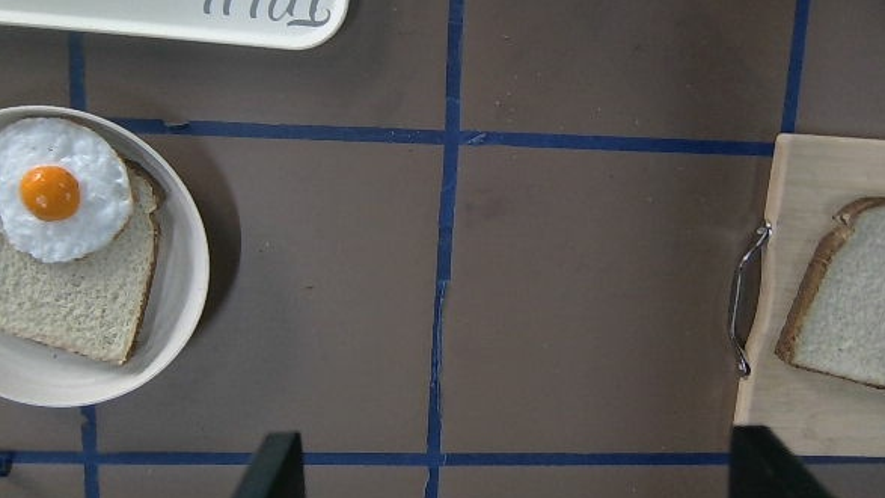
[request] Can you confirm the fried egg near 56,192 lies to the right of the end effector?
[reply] no
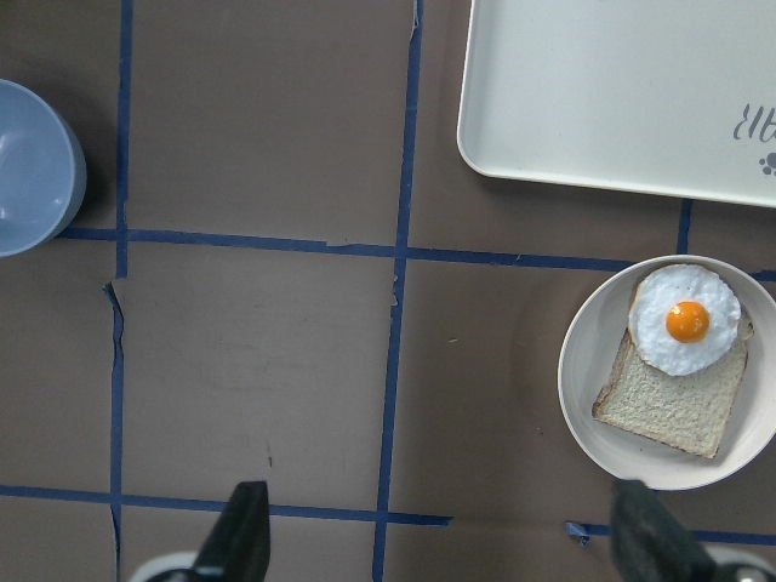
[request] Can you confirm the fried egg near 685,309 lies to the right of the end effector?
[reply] yes
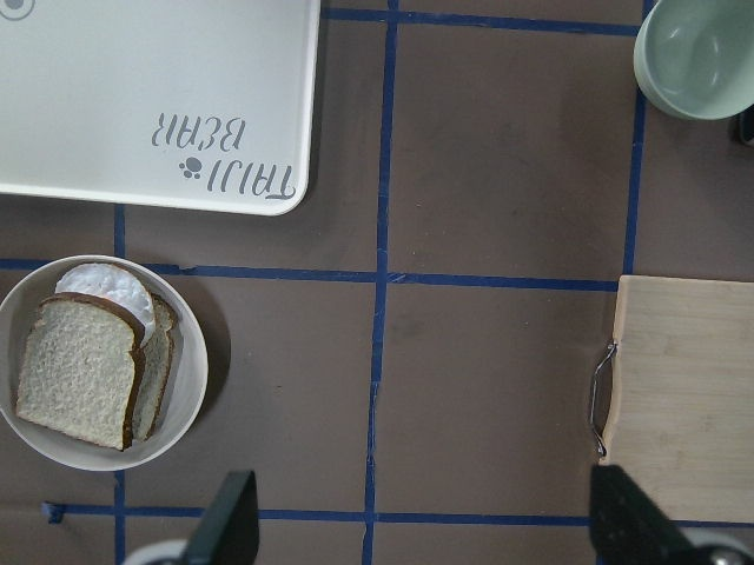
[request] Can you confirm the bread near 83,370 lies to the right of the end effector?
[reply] no
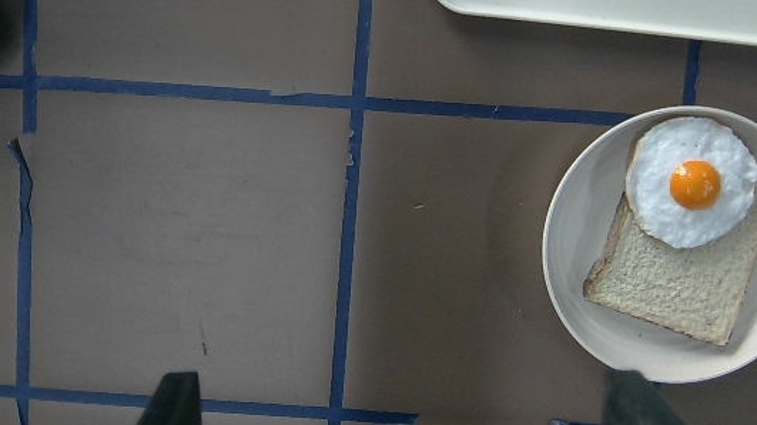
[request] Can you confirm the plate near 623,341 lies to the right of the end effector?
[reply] yes
